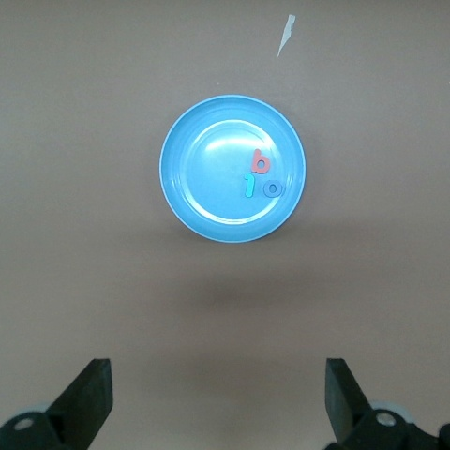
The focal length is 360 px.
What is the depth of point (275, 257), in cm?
53.5
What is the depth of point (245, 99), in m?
0.48
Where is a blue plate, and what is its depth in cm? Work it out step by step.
Location: (232, 155)
Opposite edges: (232, 95), (232, 242)
Size in the image = 242 - 95 = 147 px
Actual size: about 19.9 cm
Distance from the camera = focal length * actual size / size in the image = 360 * 19.9 / 147 = 48.7 cm
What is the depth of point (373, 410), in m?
0.11
